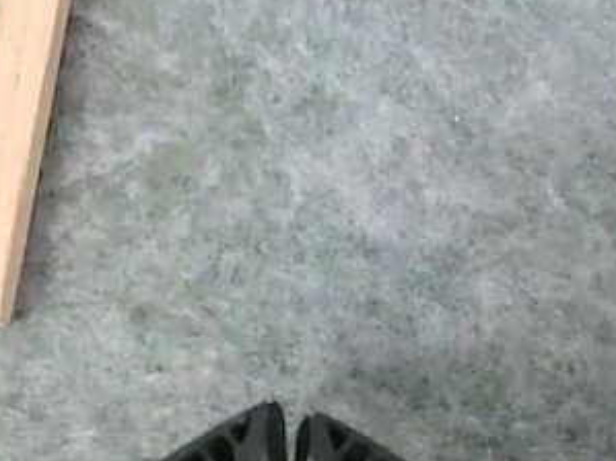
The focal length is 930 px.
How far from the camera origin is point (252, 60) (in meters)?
0.18

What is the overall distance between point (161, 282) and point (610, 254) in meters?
0.08

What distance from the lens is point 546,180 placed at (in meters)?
0.18

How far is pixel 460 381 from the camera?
0.539ft

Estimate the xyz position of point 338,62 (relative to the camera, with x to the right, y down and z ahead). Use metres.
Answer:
(0.006, -0.032, 0.179)

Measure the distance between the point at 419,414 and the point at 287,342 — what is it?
0.03 metres

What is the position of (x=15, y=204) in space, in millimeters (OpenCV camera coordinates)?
(-49, -4, 157)

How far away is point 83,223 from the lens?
16.6 centimetres

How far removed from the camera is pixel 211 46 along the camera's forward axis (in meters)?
0.18

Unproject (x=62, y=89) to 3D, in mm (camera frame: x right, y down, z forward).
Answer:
(-44, -25, 172)

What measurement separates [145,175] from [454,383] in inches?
2.63

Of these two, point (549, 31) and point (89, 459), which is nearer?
point (89, 459)

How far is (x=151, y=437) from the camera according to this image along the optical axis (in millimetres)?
157

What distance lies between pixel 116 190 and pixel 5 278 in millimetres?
26

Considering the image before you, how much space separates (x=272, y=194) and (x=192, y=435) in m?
0.04

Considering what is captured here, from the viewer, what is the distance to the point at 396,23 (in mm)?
182

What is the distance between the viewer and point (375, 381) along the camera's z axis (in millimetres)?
163

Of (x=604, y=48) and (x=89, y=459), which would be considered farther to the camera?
(x=604, y=48)

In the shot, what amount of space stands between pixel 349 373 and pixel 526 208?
0.151 ft

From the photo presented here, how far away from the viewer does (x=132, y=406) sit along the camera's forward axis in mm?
158
